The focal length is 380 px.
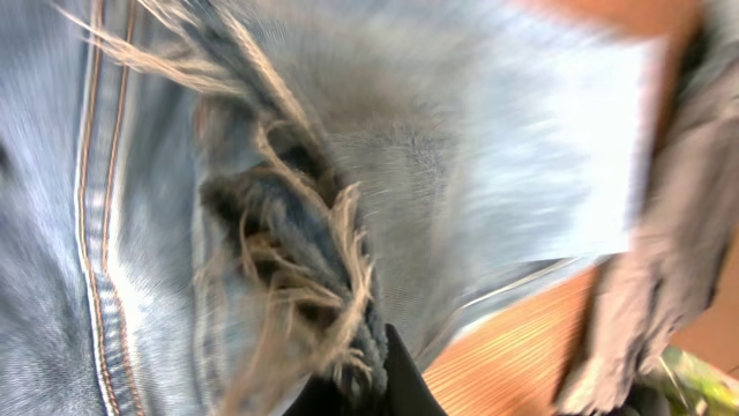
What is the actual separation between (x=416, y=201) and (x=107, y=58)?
0.563 ft

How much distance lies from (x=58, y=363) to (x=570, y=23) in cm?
36.2

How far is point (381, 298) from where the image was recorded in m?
0.245

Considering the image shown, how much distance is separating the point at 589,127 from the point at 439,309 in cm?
19.7

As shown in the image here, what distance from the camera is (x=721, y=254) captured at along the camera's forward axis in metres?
0.714

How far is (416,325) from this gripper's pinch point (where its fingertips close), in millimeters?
187

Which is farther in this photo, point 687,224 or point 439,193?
point 687,224

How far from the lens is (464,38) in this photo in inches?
9.04

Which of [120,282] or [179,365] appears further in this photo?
[179,365]

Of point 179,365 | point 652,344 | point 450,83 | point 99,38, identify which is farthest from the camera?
point 652,344

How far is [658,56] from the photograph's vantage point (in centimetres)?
39.8

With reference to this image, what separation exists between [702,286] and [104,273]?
0.955 metres

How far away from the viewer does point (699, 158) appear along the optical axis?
45.9 cm

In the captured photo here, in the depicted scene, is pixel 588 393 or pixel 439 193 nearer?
pixel 439 193

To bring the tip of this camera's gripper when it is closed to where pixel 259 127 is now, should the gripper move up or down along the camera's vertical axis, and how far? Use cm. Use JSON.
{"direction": "up", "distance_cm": 7.1}

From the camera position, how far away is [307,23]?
0.170 m

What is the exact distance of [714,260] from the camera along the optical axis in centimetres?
70.1

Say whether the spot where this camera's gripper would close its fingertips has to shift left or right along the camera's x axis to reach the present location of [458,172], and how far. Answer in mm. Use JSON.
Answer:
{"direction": "right", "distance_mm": 61}

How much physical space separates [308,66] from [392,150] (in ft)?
0.233

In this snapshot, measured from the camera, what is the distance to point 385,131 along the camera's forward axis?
8.61 inches

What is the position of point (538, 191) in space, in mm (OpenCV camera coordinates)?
(136, -14, 302)

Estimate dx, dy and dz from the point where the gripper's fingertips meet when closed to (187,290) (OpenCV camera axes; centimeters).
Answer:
(-8.1, 0.3, 7.2)

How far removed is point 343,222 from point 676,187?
0.449 meters

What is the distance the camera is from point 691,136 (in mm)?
422

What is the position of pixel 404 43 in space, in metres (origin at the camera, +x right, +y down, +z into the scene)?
(0.019, -0.091, 0.206)

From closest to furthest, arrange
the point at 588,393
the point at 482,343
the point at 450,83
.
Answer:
the point at 450,83, the point at 482,343, the point at 588,393

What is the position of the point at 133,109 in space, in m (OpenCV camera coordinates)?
(-0.087, -0.037, 0.136)
